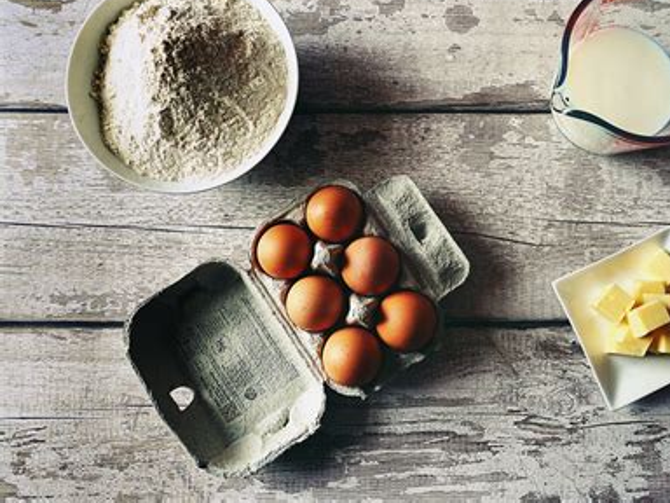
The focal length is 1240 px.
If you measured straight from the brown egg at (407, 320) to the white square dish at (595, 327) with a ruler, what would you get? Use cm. 15.8 centimetres
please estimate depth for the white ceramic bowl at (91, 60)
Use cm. 94.2 centimetres
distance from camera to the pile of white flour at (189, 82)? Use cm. 90.5 centimetres
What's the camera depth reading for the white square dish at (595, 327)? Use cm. 96.9 centimetres
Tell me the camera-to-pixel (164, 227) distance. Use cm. 97.9 centimetres
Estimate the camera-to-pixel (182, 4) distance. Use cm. 91.8 centimetres
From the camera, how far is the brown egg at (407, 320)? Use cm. 91.1 centimetres
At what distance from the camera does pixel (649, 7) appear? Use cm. 95.5 centimetres
